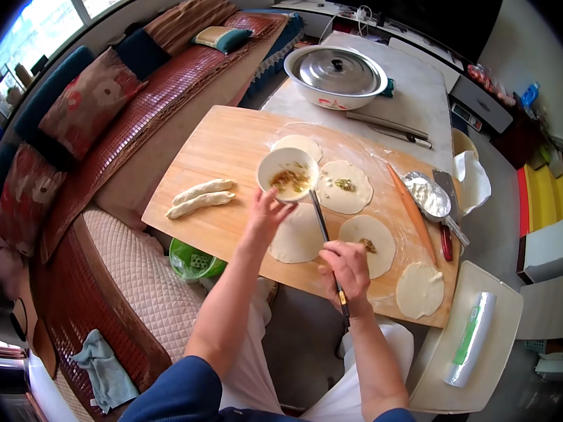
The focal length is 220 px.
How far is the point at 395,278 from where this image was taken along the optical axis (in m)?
0.469

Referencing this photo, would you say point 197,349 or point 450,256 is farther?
point 450,256

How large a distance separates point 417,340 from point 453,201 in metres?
0.469

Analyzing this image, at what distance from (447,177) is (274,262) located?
62.7cm

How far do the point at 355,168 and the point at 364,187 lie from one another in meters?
0.062

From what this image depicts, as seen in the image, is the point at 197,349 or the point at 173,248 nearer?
the point at 197,349

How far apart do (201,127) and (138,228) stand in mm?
600

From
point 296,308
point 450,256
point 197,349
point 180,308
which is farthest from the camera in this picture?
point 296,308

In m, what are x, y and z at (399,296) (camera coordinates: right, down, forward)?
(0.295, 0.210, 0.451)

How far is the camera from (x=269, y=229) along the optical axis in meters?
0.422

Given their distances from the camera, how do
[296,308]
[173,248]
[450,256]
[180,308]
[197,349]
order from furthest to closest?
[296,308] → [173,248] → [180,308] → [450,256] → [197,349]

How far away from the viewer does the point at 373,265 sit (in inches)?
18.91

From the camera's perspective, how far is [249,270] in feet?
1.253

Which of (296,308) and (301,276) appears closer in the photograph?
(301,276)

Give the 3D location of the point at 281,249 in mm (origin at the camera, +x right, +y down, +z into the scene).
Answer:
(1, 91, 509)

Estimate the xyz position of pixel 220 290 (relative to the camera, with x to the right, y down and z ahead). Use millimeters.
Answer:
(-109, 142, 357)

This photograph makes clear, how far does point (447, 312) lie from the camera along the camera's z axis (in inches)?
16.40

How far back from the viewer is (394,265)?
1.576 feet

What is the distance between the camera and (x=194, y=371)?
0.734 feet

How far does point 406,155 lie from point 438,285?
42.0cm

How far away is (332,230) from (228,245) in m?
0.263

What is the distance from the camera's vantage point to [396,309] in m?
0.440

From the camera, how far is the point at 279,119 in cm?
68.1
